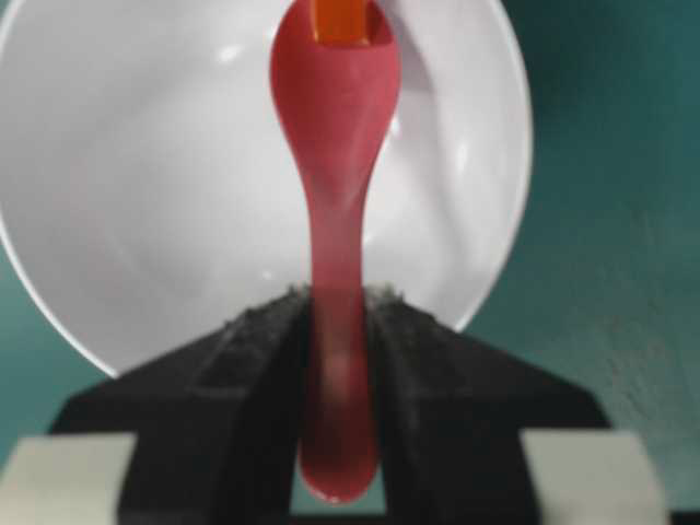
By my estimate, the surface at (610, 281) is 24.6 cm from the camera.
The surface at (440, 77) sits 21.1 cm from the camera.
The surface at (433, 252) and the surface at (348, 283) differ in depth, and the closer of them is the surface at (348, 283).
Looking at the surface at (333, 308) and the surface at (176, 39), the camera sits closer to the surface at (333, 308).
Seen from the camera, the surface at (599, 96) lies at a depth of 23.6 cm.
